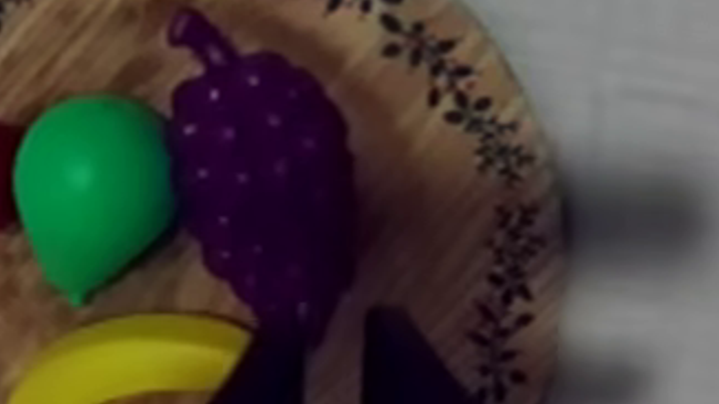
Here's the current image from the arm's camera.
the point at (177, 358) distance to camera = 33.4cm
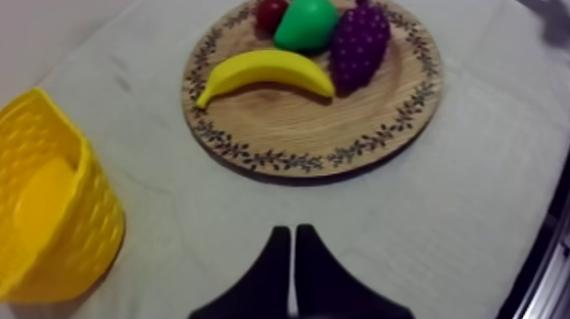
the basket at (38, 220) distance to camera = 38.2cm
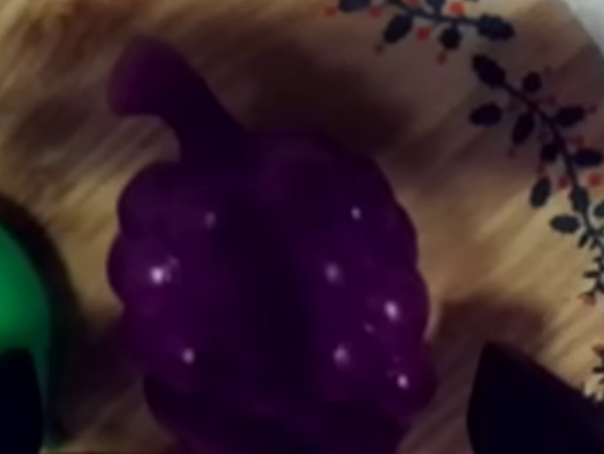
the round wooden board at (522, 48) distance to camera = 14.7cm
